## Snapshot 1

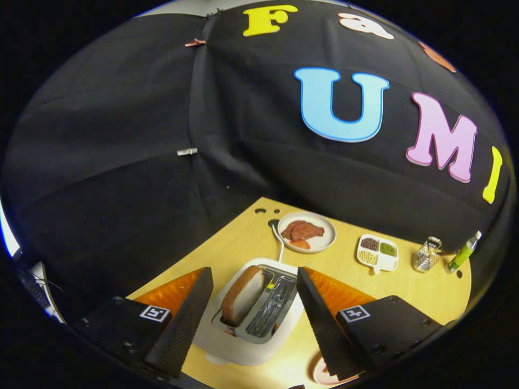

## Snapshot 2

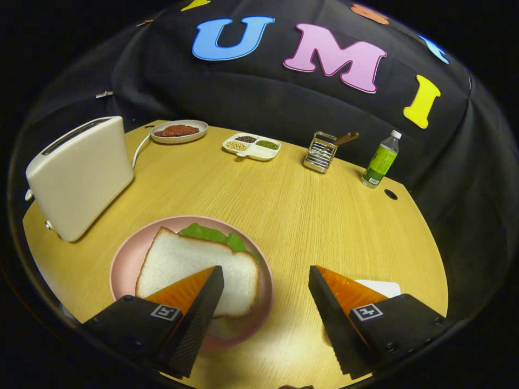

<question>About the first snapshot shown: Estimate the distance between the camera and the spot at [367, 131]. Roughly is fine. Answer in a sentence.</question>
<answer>The camera is separated from the spot at [367, 131] by 48 cm.</answer>
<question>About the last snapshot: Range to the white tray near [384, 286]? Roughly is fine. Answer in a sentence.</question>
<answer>The estimated depth of the white tray near [384, 286] from the camera is 19 cm.</answer>
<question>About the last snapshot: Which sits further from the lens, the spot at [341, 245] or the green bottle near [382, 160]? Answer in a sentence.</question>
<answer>Between the green bottle near [382, 160] and the spot at [341, 245], the one lying at greater depth is the green bottle near [382, 160].</answer>
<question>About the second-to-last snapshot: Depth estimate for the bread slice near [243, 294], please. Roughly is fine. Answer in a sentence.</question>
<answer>Looking through the camera, the bread slice near [243, 294] is about 17 cm away.</answer>
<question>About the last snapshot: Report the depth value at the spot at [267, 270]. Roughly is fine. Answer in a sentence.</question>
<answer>The spot at [267, 270] sits 19 cm from the camera.</answer>
